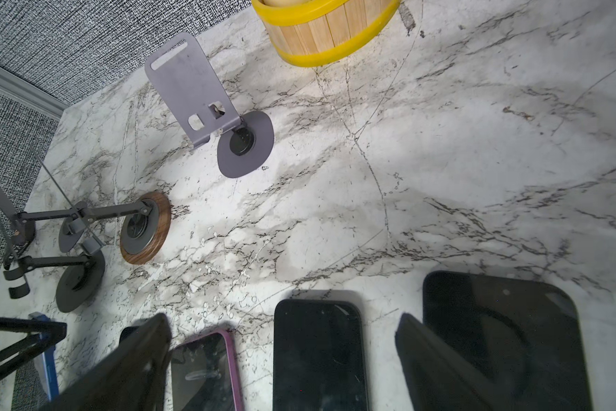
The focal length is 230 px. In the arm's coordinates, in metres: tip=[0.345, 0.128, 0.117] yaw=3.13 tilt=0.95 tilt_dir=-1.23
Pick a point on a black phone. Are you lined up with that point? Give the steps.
Black phone: pixel (318, 355)
Where the gripper would land if lowered vertically: (342, 319)
Error right in the picture: about -0.021 m
Error up in the picture: about -0.023 m
Picture right, in the arm's axes = (cos(yaw), sin(yaw)) = (cos(3.13), sin(3.13)) = (-1.000, 0.012)
Picture up, in the arm's axes = (-sin(yaw), cos(yaw)) = (-0.012, -1.000)
Move = error right * picture right + error up * picture up = -0.021 * (-1.000, 0.012) + (-0.023) * (-0.012, -1.000) = (0.021, 0.023) m
Goal = tip + move = (0.345, 0.128) + (0.021, 0.023) = (0.366, 0.151) m
Length of the move = sqrt(0.021^2 + 0.023^2) = 0.031 m
Lined up (within 0.02 m)? 0.031 >= 0.02, so no
